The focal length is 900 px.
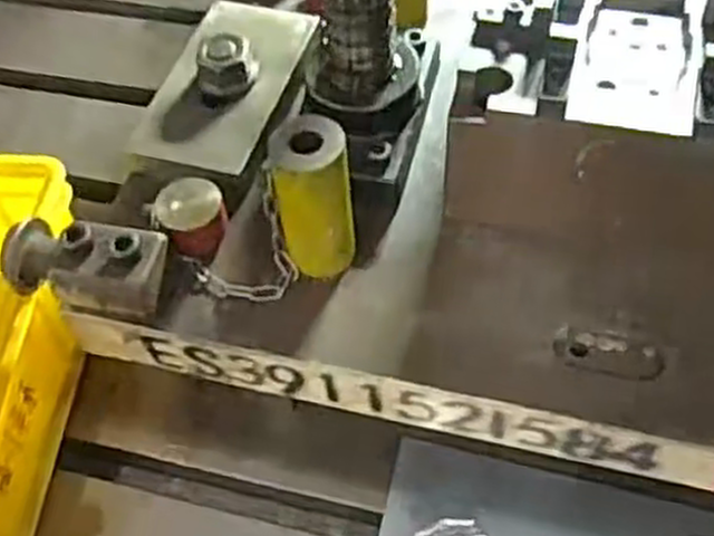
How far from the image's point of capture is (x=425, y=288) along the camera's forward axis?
516 mm

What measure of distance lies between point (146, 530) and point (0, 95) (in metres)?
0.439

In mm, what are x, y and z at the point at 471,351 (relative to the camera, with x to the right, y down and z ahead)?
(63, 46, 493)

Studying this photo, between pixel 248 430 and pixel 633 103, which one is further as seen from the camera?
pixel 248 430

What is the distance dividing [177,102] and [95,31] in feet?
1.116

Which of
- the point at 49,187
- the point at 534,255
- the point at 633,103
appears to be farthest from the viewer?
the point at 49,187

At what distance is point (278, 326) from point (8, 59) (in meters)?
0.515

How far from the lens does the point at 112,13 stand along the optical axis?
88.0cm

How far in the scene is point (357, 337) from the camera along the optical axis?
49.6cm

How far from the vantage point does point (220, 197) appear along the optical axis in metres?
0.530

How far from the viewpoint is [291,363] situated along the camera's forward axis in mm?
506

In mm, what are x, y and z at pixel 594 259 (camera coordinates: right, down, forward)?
(138, -5, 527)

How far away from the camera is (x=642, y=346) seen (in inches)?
19.36

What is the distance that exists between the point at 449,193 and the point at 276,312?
0.126 m

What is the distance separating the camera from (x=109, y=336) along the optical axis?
53.5cm

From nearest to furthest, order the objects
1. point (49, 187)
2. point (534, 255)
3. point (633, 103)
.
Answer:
1. point (633, 103)
2. point (534, 255)
3. point (49, 187)

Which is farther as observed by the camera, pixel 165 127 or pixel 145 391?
pixel 145 391

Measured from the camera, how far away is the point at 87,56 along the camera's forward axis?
2.814 feet

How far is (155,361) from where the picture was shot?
0.539 meters

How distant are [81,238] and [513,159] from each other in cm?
25.5

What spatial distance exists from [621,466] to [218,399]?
282 mm

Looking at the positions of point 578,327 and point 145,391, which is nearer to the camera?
point 578,327

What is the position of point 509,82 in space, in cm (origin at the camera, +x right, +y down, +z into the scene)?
(8.1, -9.9, 48.1)
